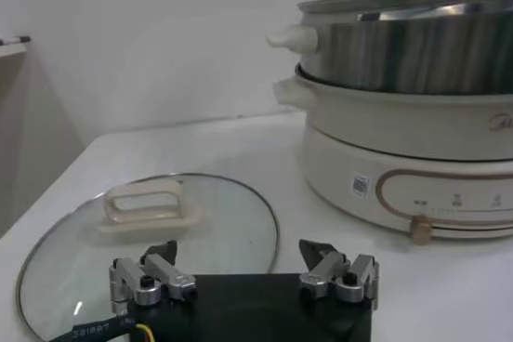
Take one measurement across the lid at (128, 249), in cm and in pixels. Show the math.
Real size ≈ 29.1 cm
Opposite edges: (17, 284), (269, 205)
Size in the image = √((269 − 17)² + (284 − 205)²) = 264 px
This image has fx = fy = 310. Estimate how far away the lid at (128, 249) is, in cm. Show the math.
Depth = focal length × real size ÷ size in the image = 310 × 29.1 ÷ 264 = 34.2 cm
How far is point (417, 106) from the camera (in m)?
0.245
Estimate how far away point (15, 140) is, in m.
0.715
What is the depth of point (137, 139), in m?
0.651
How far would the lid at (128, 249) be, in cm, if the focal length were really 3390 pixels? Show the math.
Depth = focal length × real size ÷ size in the image = 3390 × 29.1 ÷ 264 = 373.7 cm
